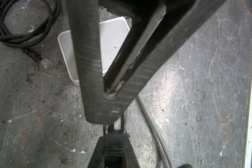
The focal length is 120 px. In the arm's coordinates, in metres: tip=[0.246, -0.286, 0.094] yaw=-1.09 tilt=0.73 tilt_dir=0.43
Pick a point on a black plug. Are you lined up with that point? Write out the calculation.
Black plug: pixel (113, 152)
Spot straight below the gripper: (109, 129)
Gap right in the picture ~ -0.002 m
Gap up in the picture ~ 0.001 m
Picture right, in the arm's axes = (cos(yaw), sin(yaw)) = (cos(-1.09), sin(-1.09)) = (0.462, -0.887)
Picture up, in the arm's axes = (-sin(yaw), cos(yaw)) = (0.887, 0.462)
Move = gap right * picture right + gap up * picture up = -0.002 * (0.462, -0.887) + 0.001 * (0.887, 0.462) = (0.000, 0.002) m
Goal = tip + move = (0.246, -0.286) + (0.000, 0.002) = (0.246, -0.284) m
Length of the move = sqrt(0.000**2 + 0.002**2) = 0.002 m
Lined up (within 0.02 m)? 0.002 < 0.02, so yes
